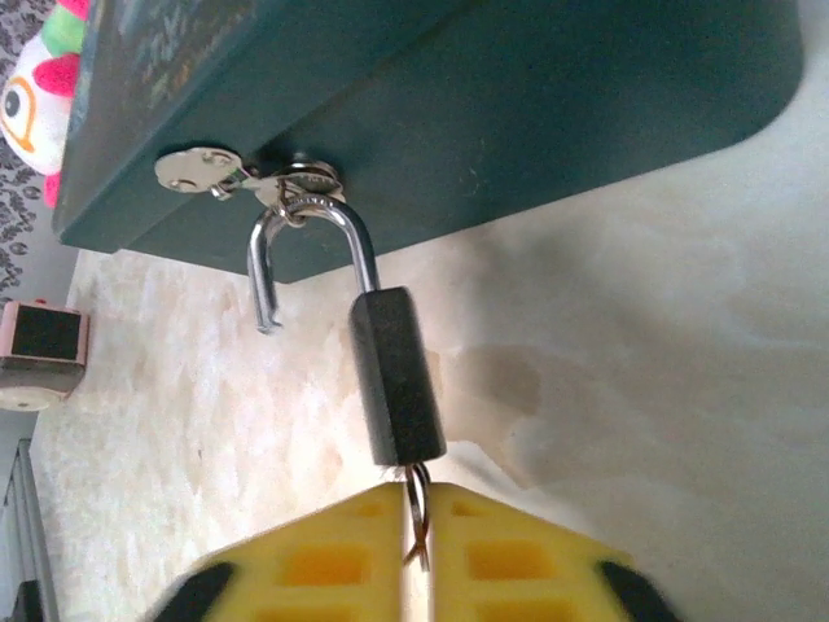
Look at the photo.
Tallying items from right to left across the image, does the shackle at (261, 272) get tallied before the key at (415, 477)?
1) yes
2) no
2) no
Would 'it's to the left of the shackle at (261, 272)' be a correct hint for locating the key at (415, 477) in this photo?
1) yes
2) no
2) no
